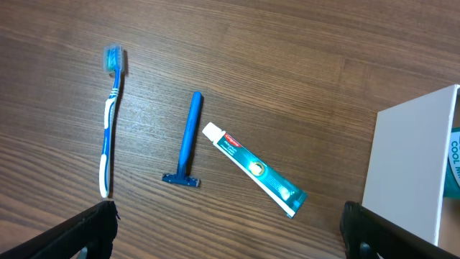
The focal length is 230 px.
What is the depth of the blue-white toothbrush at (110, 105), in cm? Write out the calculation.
True size: about 18.5 cm
Endpoints: (108, 193), (113, 44)
Size in pixels = sqrt((113 - 108)^2 + (193 - 44)^2) = 149 px
Distance = focal length * true size / size in pixels = 230 * 18.5 / 149 = 28.6 cm
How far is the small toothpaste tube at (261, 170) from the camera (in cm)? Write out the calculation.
True size: about 14.2 cm
Endpoints: (211, 122), (299, 207)
Size in pixels = sqrt((299 - 211)^2 + (207 - 122)^2) = 122 px
Distance = focal length * true size / size in pixels = 230 * 14.2 / 122 = 26.8 cm
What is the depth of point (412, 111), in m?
0.236
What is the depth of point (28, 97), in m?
0.289
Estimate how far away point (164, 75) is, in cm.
29.9
